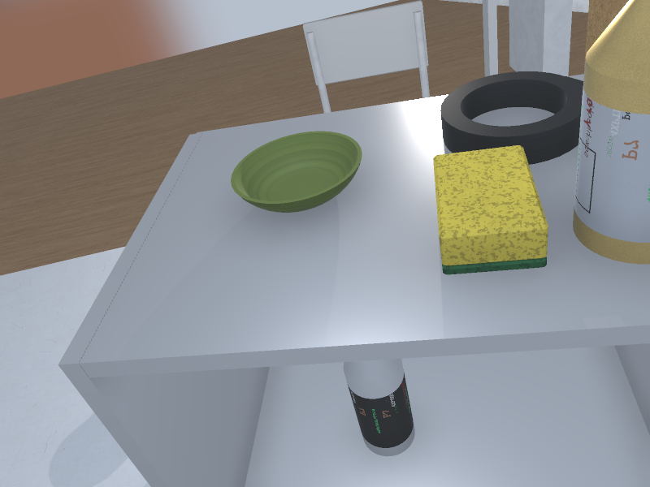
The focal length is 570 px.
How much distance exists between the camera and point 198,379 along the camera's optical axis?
49.0 centimetres

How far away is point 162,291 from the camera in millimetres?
372

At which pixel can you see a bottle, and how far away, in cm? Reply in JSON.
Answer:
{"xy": [381, 404], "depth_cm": 50.9}

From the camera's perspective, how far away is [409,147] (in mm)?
452

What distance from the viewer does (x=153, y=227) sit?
43.6 cm

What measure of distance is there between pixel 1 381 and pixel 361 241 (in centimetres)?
65.0

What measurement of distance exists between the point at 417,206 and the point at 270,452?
13.34 inches

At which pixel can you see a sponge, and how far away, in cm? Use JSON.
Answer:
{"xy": [488, 212], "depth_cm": 31.9}

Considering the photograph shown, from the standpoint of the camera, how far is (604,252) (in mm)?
313

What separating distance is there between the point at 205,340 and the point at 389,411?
0.248 metres

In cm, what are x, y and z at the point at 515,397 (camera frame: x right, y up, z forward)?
(19.5, -15.8, 58.2)

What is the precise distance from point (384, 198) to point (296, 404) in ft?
1.049

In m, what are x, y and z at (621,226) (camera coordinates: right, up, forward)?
(0.155, 0.009, 0.296)

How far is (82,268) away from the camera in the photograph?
956 mm

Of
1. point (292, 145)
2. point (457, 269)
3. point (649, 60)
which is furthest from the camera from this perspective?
point (292, 145)

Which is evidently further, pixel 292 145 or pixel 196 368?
pixel 292 145

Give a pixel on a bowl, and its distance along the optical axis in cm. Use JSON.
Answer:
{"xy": [297, 171], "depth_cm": 45.0}

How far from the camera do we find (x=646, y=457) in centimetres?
50.8

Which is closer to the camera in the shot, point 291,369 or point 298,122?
point 298,122

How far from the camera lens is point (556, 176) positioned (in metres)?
0.382
